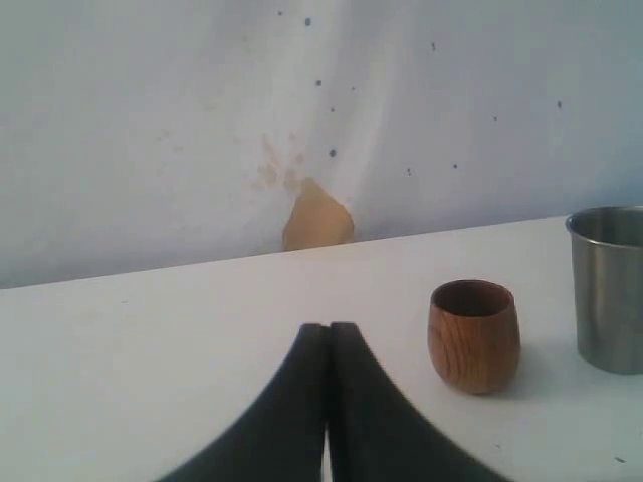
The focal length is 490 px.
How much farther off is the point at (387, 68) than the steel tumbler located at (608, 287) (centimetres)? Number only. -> 31
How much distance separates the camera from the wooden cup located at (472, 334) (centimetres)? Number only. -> 39
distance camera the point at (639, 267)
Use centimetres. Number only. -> 38
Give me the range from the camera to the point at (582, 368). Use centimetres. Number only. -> 44
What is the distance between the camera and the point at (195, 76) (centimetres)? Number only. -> 70
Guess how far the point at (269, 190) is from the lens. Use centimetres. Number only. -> 76
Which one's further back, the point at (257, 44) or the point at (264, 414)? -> point at (257, 44)
